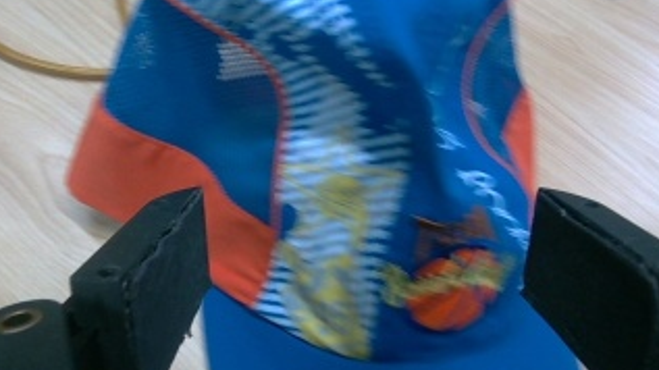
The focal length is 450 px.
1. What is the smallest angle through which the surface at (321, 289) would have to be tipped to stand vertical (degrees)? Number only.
33
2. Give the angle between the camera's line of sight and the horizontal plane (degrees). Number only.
58
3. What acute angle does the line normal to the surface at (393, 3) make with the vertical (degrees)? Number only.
27
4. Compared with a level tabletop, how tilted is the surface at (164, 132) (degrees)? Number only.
59
